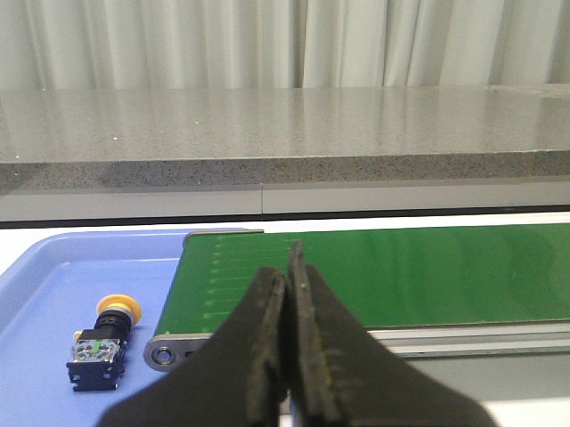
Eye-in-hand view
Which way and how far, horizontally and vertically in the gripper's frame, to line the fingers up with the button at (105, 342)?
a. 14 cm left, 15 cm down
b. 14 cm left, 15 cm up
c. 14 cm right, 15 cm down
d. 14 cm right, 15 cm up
a
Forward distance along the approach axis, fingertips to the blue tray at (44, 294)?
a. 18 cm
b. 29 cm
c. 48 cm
b
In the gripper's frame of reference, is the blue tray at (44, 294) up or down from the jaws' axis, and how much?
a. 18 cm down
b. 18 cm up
a
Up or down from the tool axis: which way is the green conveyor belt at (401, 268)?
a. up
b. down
b
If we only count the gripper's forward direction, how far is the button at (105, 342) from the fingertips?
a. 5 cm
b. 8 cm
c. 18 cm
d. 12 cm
c
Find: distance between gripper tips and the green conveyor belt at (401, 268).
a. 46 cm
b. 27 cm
b
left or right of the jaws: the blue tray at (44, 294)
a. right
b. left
b
